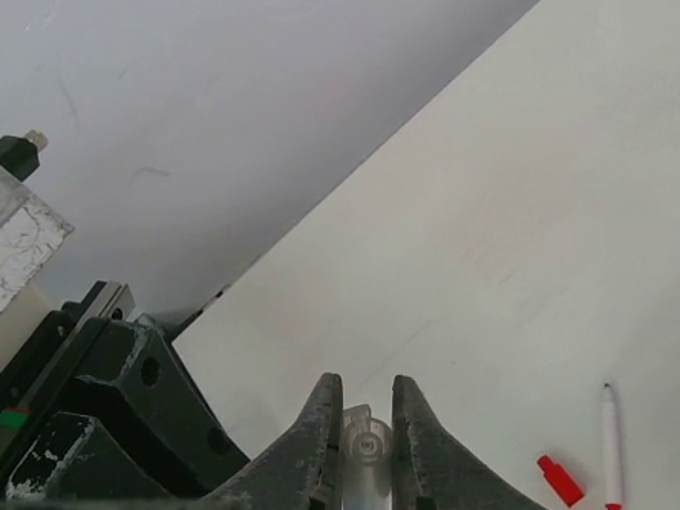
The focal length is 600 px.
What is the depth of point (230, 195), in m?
0.660
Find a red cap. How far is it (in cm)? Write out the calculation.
Position in the image: (559, 478)
Endpoints: (542, 457), (577, 501)
Span in pixels = √((577 − 542)² + (501 − 457)²) = 56 px
Real span ≈ 3.4 cm
Distance from the camera = focal length × real span / span in pixels = 600 × 3.4 / 56 = 36.4 cm
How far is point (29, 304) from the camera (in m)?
0.145
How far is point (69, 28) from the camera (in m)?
0.503
